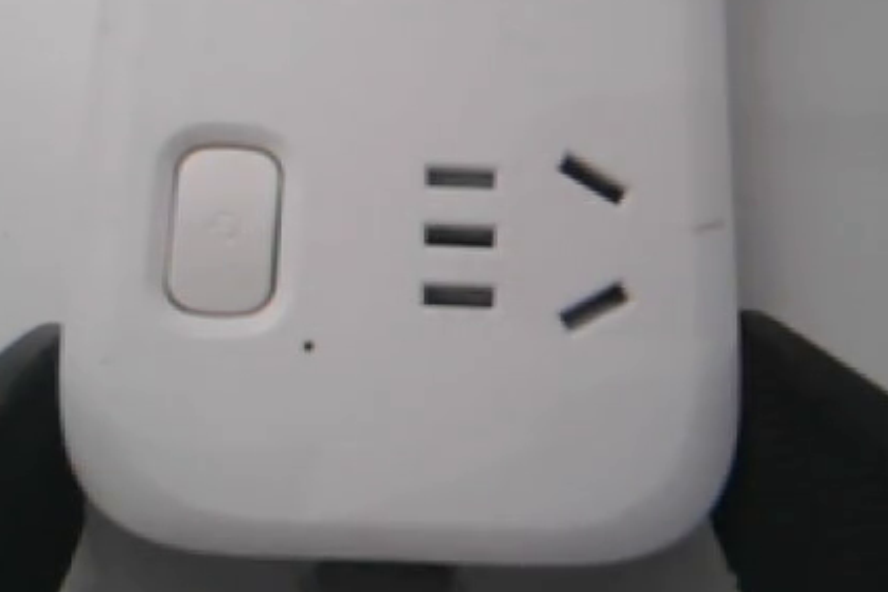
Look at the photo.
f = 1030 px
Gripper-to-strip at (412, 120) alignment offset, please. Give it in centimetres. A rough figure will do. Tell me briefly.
About 0 centimetres right and 4 centimetres up.

